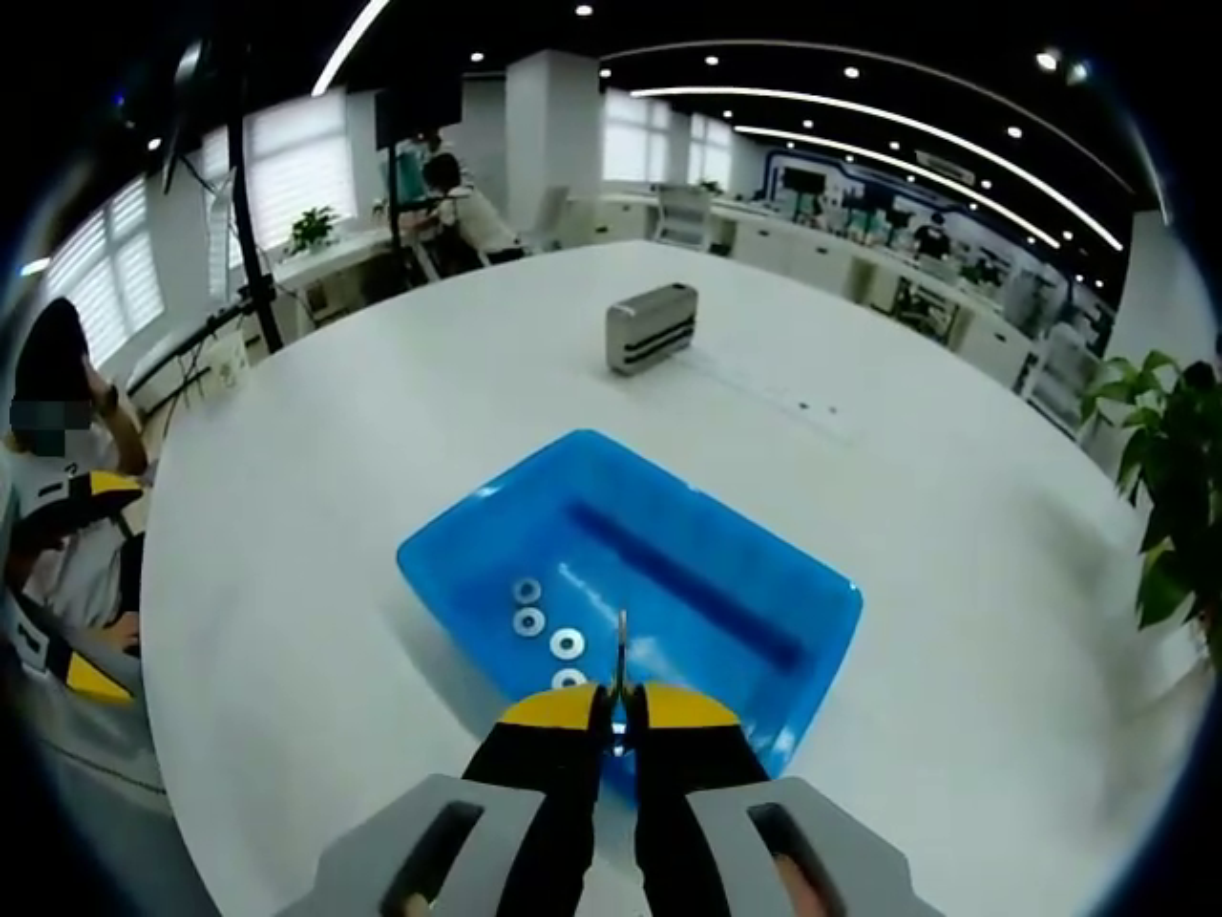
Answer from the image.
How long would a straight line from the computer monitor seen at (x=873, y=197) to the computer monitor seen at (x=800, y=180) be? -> 93.1 cm.
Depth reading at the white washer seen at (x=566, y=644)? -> 18.1 cm.
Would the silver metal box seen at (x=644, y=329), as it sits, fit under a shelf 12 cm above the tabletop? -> Yes.
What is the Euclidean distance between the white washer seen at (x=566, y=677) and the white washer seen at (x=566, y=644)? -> 1.8 cm.
